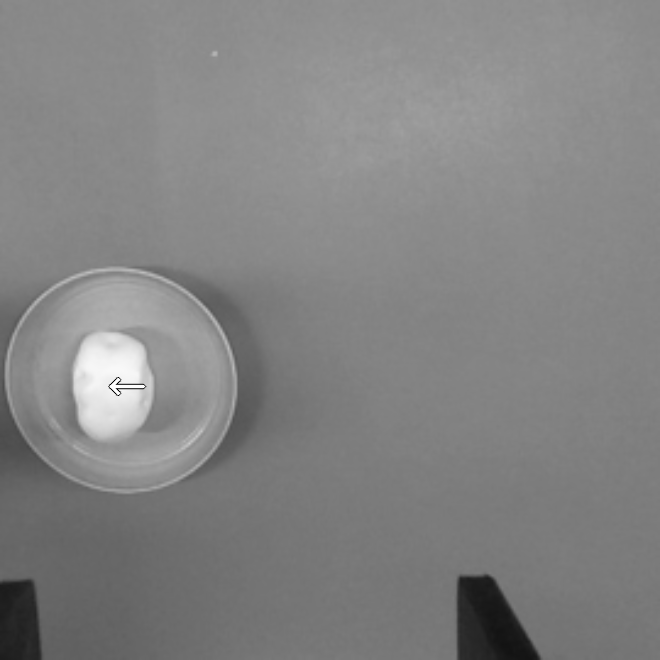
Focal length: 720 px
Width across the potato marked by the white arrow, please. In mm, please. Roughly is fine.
Just about 67 mm.
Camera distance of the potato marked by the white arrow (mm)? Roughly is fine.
Roughly 576 mm from the viewpoint.
